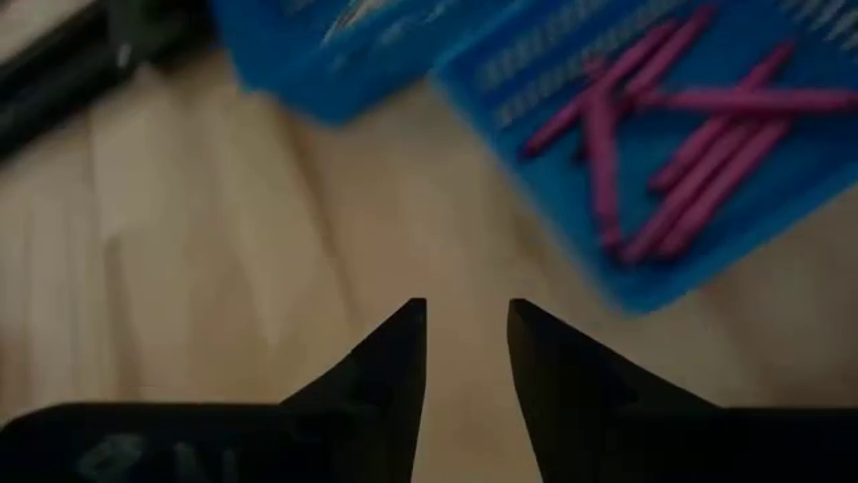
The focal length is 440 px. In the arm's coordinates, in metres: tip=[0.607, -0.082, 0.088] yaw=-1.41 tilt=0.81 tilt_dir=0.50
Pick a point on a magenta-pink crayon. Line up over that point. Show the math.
Magenta-pink crayon: pixel (695, 219)
Where the gripper would land: (519, 360)
Error right in the image ≈ 0.070 m
Error up in the image ≈ 0.045 m
Image right, in the arm's axes = (cos(yaw), sin(yaw)) = (cos(-1.41), sin(-1.41)) = (0.160, -0.987)
Image up, in the arm's axes = (-sin(yaw), cos(yaw)) = (0.987, 0.160)
Move = error right × image right + error up × image up = 0.070 × (0.160, -0.987) + 0.045 × (0.987, 0.160) = (0.056, -0.062) m
New position = tip + move = (0.607, -0.082) + (0.056, -0.062) = (0.663, -0.144) m
Length of the move = √(0.056² + (-0.062)²) = 0.084 m
Lined up to begin with (within 0.02 m)? 0.084 ≥ 0.02, so no
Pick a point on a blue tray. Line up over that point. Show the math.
Blue tray: pixel (511, 79)
Where the gripper would land: (519, 360)
Error right in the image ≈ 0.012 m
Error up in the image ≈ 0.106 m
Image right, in the arm's axes = (cos(yaw), sin(yaw)) = (cos(-1.41), sin(-1.41)) = (0.160, -0.987)
Image up, in the arm's axes = (-sin(yaw), cos(yaw)) = (0.987, 0.160)
Move = error right × image right + error up × image up = 0.012 × (0.160, -0.987) + 0.106 × (0.987, 0.160) = (0.107, 0.005) m
New position = tip + move = (0.607, -0.082) + (0.107, 0.005) = (0.714, -0.077) m
Length of the move = √(0.107² + 0.005²) = 0.107 m
Lined up to begin with (within 0.02 m)? 0.107 ≥ 0.02, so no
